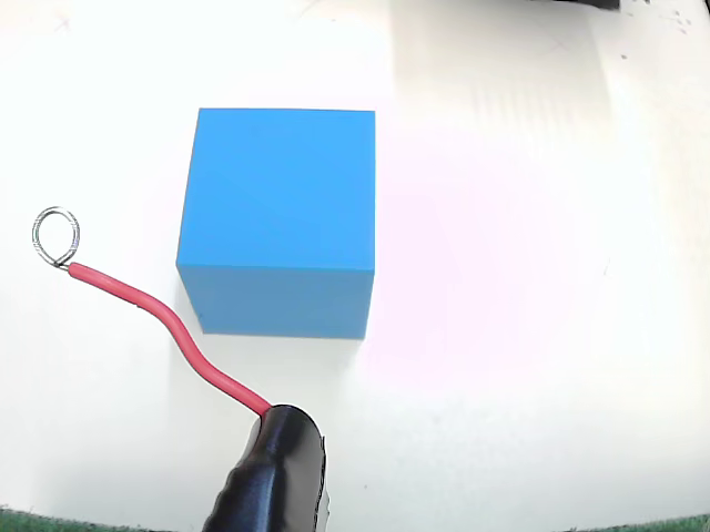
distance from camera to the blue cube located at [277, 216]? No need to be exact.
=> roughly 0.21 m
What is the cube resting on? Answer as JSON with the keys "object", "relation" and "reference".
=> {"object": "cube", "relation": "on", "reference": "white surface"}
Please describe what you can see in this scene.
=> A plain blue cube sits on a bright white surface. In front of it, a black handle-like part reaches in from the bottom, with a bent red rod or wire that ends in a thin metal loop. Part of a dark object shows at the top edge, and there is a bit of green along the bottom.
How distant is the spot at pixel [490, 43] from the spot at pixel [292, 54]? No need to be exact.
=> roughly 0.09 m
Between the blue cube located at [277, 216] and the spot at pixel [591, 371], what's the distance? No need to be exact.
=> roughly 0.12 m
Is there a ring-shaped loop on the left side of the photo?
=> Yes, there is.
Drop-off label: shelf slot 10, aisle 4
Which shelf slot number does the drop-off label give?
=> The label gives shelf slot 10.
